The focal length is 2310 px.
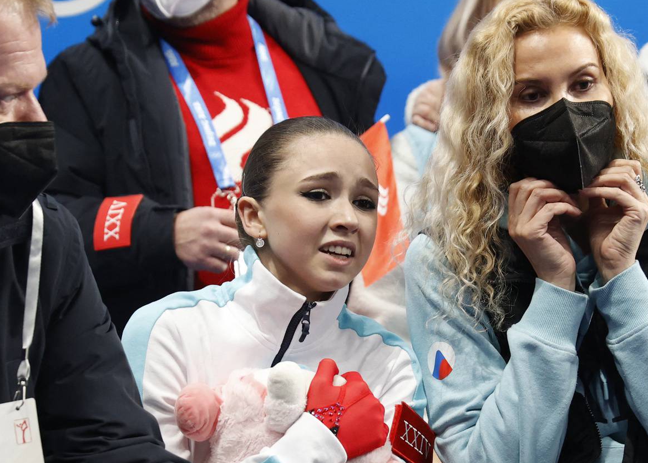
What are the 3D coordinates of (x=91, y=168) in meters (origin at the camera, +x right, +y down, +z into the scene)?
(-0.65, -0.18, 6.47)

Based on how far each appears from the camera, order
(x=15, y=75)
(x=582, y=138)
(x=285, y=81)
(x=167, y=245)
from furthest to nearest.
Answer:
(x=285, y=81) → (x=167, y=245) → (x=582, y=138) → (x=15, y=75)

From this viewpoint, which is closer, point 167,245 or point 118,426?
point 118,426

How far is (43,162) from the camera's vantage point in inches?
145

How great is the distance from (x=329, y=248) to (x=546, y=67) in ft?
1.93

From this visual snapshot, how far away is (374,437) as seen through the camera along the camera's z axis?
4185 mm

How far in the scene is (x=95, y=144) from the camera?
6.52 m

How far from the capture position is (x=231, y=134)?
655 cm

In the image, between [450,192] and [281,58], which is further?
[281,58]

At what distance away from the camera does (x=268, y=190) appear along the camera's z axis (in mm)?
5072

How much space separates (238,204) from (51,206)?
1.02m

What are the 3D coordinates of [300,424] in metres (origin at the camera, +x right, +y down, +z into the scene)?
(-0.04, 0.34, 4.10)

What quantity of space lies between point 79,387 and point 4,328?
8.7 inches

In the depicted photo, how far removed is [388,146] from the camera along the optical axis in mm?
6594

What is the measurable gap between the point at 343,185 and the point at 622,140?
60cm

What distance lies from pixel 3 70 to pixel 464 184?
150 centimetres

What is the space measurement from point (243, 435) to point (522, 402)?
524mm

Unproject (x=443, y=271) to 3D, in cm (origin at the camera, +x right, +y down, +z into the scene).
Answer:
(25, 8, 479)

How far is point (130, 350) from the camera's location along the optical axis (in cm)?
472

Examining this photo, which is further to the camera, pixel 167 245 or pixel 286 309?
pixel 167 245

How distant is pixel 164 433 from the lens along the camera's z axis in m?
4.52

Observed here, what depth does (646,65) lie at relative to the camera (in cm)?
738

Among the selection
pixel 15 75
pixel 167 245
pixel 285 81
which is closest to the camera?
pixel 15 75
